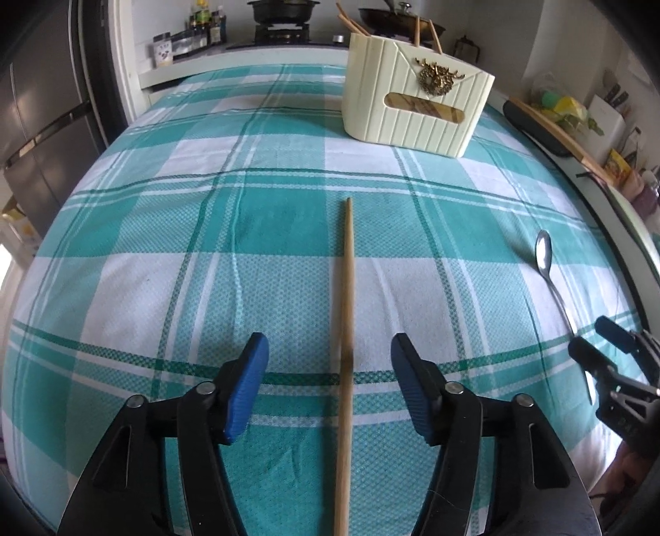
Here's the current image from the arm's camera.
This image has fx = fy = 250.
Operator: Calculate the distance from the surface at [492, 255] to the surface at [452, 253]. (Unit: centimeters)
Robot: My estimate is 4.6 cm.
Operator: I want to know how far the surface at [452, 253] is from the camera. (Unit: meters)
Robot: Roughly 0.179 m from the viewpoint.
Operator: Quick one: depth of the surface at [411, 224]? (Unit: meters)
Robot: Maybe 0.191 m.
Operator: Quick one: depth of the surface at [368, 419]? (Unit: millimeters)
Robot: Close to 112 mm.
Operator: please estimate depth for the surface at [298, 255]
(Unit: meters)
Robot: Maybe 0.165 m.
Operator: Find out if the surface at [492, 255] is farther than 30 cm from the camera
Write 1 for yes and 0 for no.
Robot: 0
